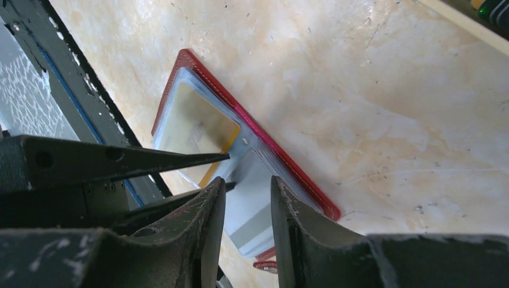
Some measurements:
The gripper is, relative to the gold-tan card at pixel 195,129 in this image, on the right.
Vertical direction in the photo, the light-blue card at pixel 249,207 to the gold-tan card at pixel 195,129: up.
